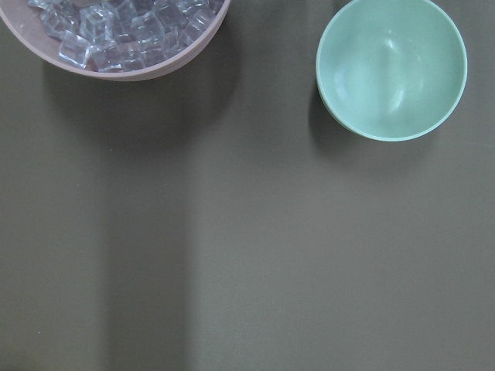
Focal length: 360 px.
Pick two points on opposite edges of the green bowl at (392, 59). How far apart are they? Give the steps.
Actual span ≈ 13.6 cm
Opposite edges: (316, 70), (466, 70)
Span in the image = 466 - 316 = 150 px
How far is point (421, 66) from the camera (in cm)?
35.9
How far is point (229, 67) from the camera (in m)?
0.375
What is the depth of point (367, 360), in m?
0.378
